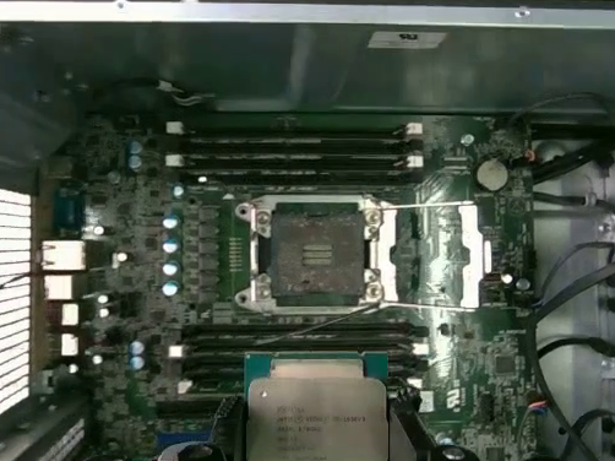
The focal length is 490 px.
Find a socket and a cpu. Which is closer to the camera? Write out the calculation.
Socket: pixel (311, 251), depth ≈ 30.9 cm
Cpu: pixel (316, 438), depth ≈ 14.8 cm
Depths: 14.8 < 30.9
Closer to the camera: cpu
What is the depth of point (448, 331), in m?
0.312
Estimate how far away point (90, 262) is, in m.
0.293
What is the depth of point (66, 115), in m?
0.251
